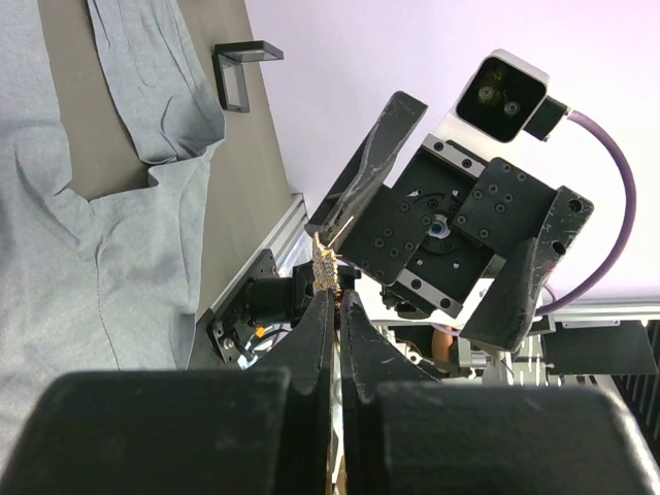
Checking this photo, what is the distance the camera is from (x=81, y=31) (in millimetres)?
323

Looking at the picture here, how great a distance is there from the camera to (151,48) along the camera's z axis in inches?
15.48

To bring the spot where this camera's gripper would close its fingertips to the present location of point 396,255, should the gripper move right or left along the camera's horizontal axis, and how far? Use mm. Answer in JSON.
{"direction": "right", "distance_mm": 35}

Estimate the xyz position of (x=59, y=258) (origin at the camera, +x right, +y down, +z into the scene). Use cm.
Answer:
(-19.8, 0.7, 28.6)

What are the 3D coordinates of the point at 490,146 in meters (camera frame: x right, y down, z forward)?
(0.099, -0.065, 0.256)

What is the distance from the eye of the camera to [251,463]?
30 millimetres

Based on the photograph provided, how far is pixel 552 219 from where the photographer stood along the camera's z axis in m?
0.215

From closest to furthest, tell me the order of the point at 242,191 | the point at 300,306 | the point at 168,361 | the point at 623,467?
the point at 623,467 → the point at 168,361 → the point at 300,306 → the point at 242,191

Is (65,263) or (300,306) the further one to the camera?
(300,306)

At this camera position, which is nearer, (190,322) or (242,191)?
(190,322)

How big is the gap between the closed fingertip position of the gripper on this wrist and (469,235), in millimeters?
120

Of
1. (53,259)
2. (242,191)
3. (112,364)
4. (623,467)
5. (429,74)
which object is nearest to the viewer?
(623,467)

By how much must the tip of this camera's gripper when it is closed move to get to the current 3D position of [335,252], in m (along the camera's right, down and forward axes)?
(-0.001, -0.017, 0.084)

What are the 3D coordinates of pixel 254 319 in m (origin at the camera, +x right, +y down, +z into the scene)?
(-0.106, 0.093, 0.529)

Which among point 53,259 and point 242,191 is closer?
point 53,259

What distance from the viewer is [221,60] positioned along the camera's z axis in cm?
52.1

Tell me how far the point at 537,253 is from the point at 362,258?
93mm

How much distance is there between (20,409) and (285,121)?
0.583 meters

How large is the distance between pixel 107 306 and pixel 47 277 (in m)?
0.057

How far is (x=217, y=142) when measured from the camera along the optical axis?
0.438 meters

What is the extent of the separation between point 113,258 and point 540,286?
31.6 cm

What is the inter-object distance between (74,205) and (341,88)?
1.610 ft

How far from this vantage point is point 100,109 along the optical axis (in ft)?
1.106

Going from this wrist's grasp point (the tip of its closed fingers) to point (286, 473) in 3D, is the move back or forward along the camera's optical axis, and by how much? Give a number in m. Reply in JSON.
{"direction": "back", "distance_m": 0.108}

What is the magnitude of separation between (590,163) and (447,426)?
2.476 feet

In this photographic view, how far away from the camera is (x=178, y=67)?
17.08 inches

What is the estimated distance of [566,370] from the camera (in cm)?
79.5
